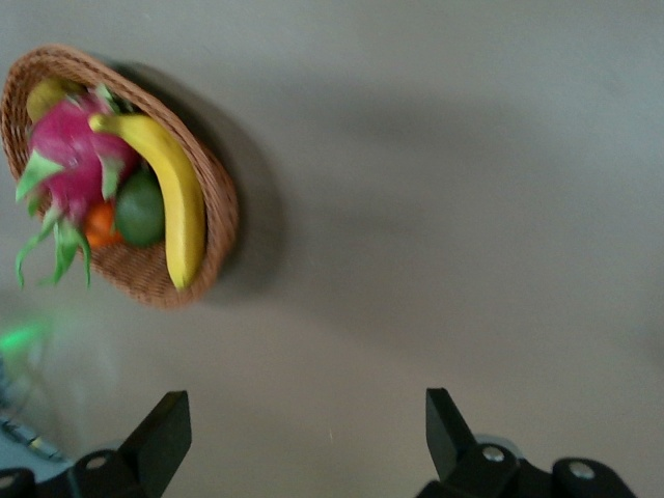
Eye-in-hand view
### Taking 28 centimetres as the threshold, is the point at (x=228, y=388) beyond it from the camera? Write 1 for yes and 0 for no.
1

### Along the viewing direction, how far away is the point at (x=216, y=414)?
60.7 centimetres

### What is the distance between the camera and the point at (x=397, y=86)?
35.5 centimetres

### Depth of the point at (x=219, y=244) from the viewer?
43.3 centimetres

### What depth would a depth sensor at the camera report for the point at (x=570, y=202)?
33.0 centimetres

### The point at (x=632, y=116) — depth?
29.5 centimetres

